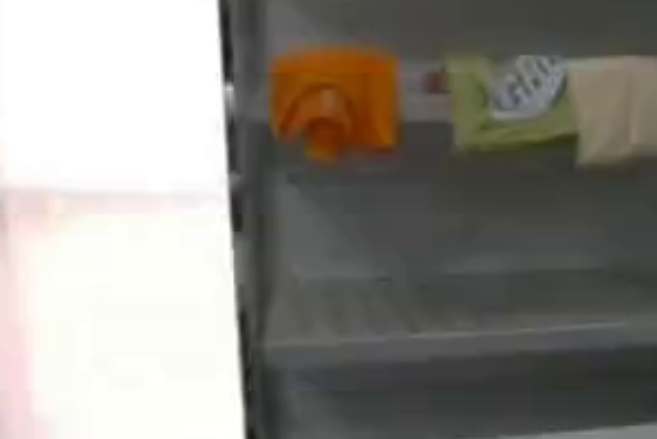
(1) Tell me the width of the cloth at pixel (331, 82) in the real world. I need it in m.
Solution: Around 0.177 m, I'd say.
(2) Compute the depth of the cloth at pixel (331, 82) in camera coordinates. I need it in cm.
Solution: About 103.1 cm from the camera.
